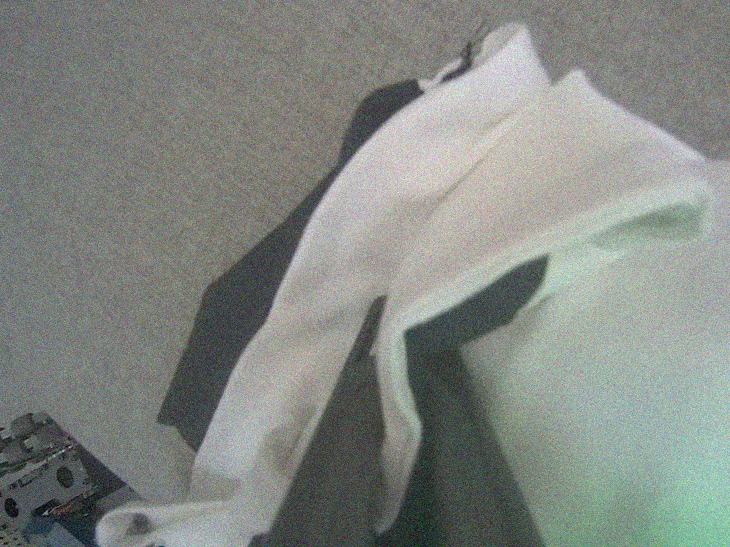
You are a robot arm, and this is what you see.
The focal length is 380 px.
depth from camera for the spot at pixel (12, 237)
6.3 inches
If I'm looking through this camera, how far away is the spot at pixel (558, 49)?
3.8 inches
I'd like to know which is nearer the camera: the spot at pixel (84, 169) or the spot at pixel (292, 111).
the spot at pixel (292, 111)
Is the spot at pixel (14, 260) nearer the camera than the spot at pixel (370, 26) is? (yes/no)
no
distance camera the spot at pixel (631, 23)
3.7 inches
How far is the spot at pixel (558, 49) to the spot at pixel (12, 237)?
8.4 inches
